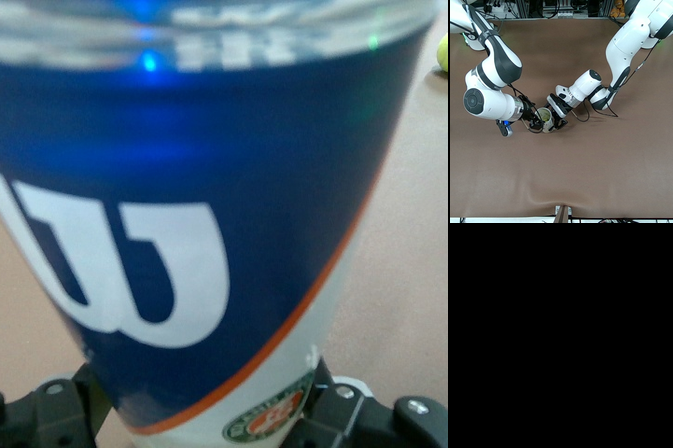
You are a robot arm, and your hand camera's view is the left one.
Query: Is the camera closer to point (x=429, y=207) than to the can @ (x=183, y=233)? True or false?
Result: false
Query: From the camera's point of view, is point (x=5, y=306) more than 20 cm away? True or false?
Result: true
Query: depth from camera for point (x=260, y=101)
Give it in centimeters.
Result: Point (x=260, y=101) sits about 6.2 cm away.
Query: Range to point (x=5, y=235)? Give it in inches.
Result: Maybe 11.5 in.
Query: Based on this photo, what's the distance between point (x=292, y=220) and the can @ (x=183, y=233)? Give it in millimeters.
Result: That's roughly 21 mm.
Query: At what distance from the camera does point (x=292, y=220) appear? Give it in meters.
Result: Close to 0.066 m.
